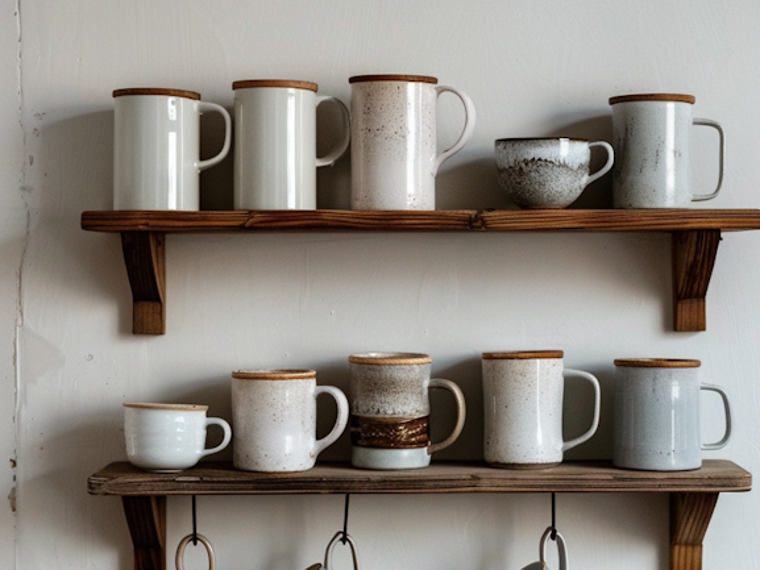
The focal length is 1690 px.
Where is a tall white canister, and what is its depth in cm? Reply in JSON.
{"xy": [279, 144], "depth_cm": 150.5}
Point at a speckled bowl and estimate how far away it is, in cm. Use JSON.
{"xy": [547, 169], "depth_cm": 149.7}
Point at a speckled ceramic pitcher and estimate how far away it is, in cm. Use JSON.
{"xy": [398, 141], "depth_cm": 150.3}
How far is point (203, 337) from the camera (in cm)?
159.1
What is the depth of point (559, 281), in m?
1.60
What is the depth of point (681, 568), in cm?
158.3
